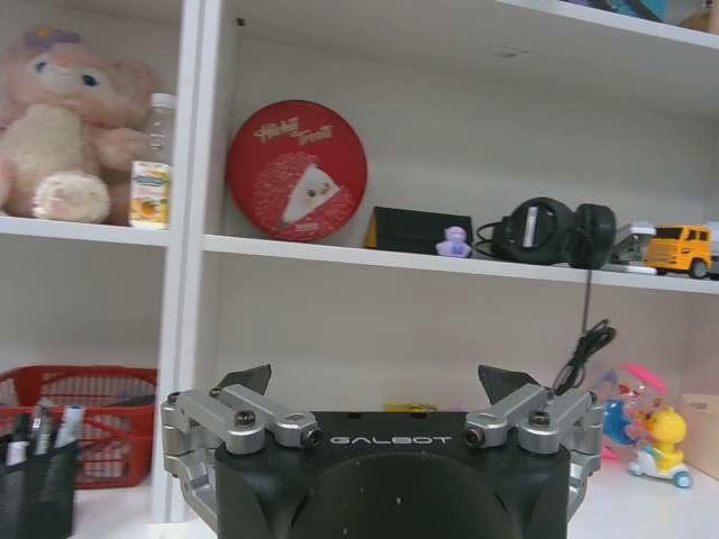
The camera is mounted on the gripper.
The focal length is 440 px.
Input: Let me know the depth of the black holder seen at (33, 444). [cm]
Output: 48.1 cm.
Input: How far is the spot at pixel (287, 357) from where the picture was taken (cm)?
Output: 77.1 cm.
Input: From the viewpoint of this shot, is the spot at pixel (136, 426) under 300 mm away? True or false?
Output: False.
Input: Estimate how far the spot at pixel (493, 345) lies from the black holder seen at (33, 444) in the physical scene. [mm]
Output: 720 mm.
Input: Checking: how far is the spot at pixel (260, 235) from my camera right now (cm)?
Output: 72.2 cm.
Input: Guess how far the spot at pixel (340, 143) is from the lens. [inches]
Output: 26.8 in.
